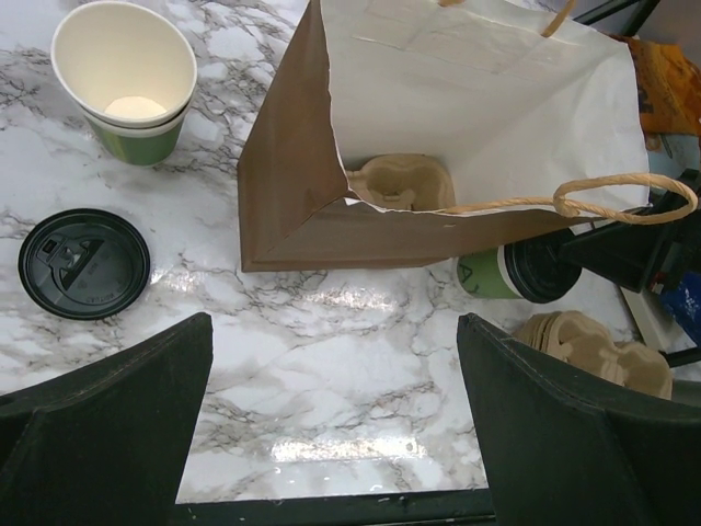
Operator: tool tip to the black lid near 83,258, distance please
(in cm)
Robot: Approximately 30.2 centimetres.
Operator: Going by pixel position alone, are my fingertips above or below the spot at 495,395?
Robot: In the image, the fingertips are above the spot at 495,395.
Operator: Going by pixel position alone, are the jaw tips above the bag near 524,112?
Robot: No.
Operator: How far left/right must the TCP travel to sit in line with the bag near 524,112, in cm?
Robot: It's 14.8 centimetres right.
